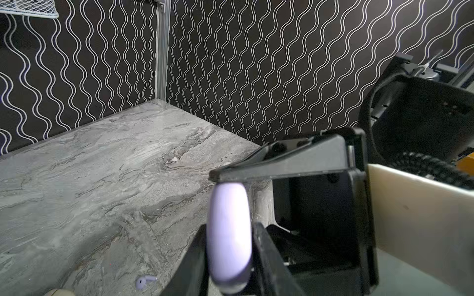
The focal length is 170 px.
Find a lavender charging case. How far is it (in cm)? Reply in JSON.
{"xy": [228, 245], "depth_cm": 7.1}
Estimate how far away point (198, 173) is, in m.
0.524
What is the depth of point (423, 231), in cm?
8.6
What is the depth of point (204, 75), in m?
0.768
